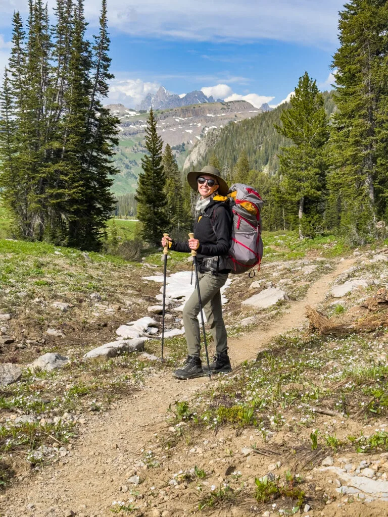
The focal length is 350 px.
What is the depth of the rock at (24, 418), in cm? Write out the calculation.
Edge pixels: (14, 420), (35, 419)
Real span ≈ 31.8 cm
Span in the image = √((35 − 14)² + (420 − 419)²) = 21 px
Depth = focal length × real span ÷ span in the image = 350 × 31.8 ÷ 21 = 530.0 cm
